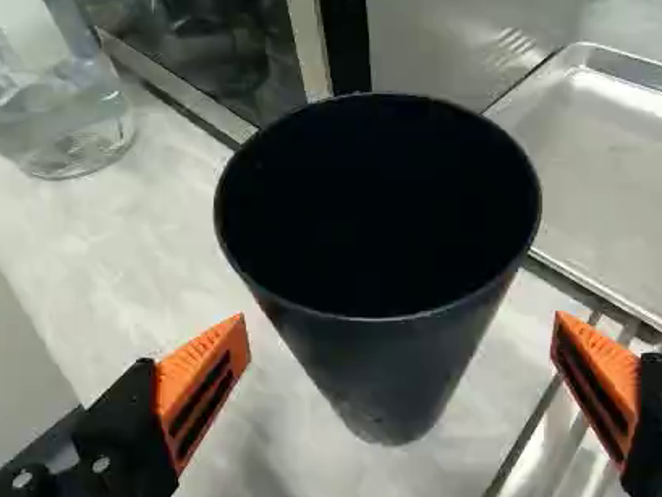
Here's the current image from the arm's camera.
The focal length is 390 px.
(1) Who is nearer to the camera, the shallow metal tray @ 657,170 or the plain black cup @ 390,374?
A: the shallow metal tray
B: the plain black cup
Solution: B
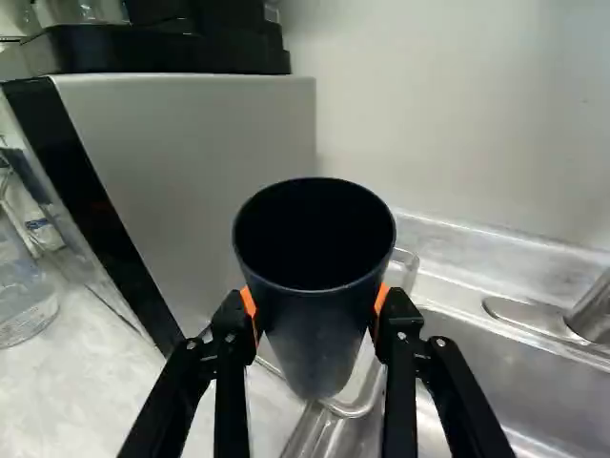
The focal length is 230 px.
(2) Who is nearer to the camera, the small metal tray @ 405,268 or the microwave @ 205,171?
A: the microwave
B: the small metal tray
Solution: A
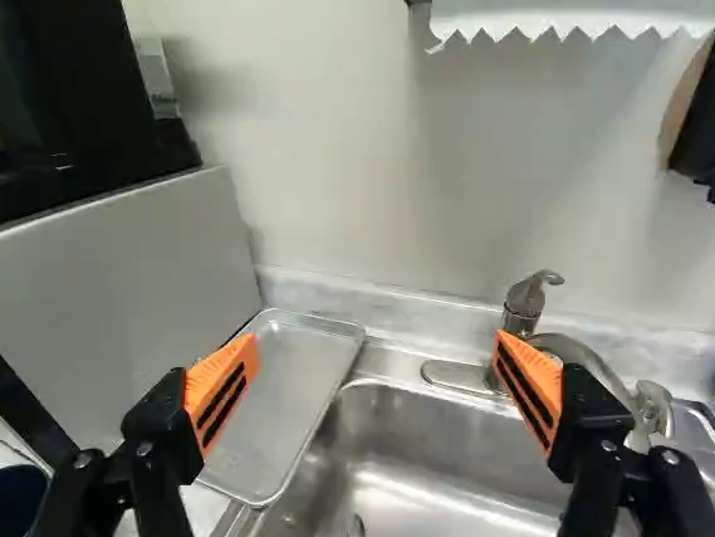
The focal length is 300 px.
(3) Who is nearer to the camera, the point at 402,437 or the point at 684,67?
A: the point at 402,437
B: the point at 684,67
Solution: B
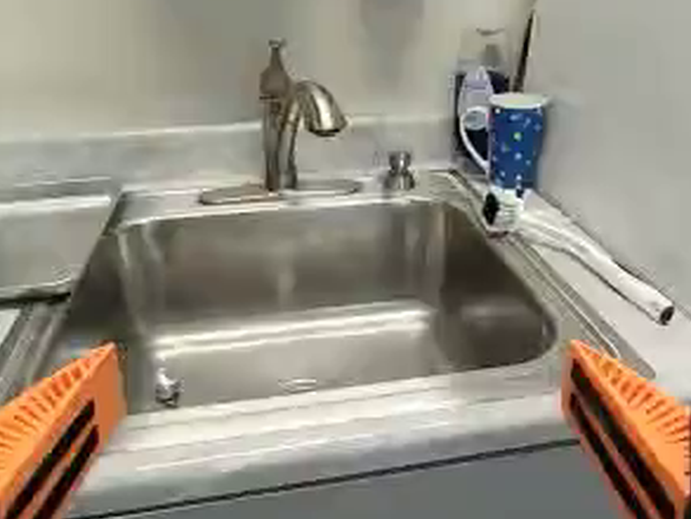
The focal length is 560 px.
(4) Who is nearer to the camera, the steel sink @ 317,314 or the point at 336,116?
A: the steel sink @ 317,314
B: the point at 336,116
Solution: B
